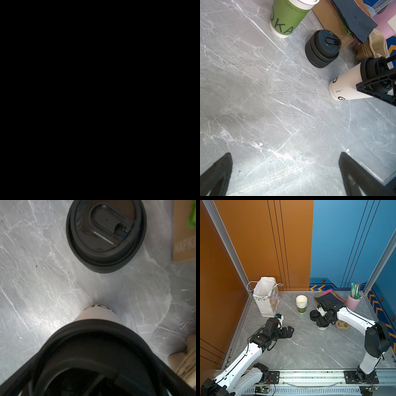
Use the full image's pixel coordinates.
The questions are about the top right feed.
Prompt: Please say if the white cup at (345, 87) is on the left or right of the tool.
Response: right

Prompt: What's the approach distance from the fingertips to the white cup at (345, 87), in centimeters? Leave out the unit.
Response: 20.0

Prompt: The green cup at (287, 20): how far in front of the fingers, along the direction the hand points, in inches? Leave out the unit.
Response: 8.7

